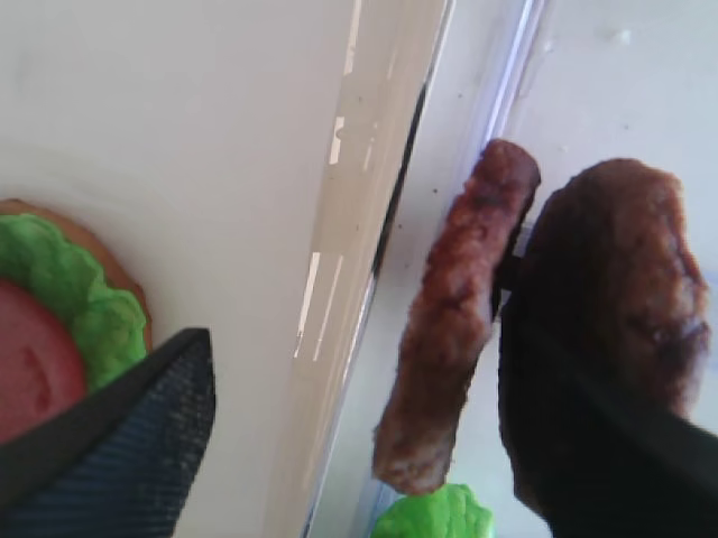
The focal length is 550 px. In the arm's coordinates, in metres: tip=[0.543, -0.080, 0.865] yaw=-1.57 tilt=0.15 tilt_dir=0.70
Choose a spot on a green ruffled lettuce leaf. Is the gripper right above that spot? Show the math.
Green ruffled lettuce leaf: pixel (450, 512)
Where the gripper would land: (379, 266)
Offset right in the image ≈ 0.027 m
Offset up in the image ≈ -0.083 m
Image right, in the arm's axes = (cos(yaw), sin(yaw)) = (cos(-1.57), sin(-1.57)) = (0.001, -1.000)
Image up, in the arm's axes = (-sin(yaw), cos(yaw)) = (1.000, 0.001)
Move = offset right · image right + offset up · image up = 0.027 · (0.001, -1.000) + (-0.083) · (1.000, 0.001) = (-0.083, -0.027) m
Goal = tip + move = (0.543, -0.080) + (-0.083, -0.027) = (0.460, -0.107) m
Distance to move = √((-0.083)² + (-0.027)²) = 0.087 m
Lined up (within 0.02 m)? 0.087 ≥ 0.02, so no
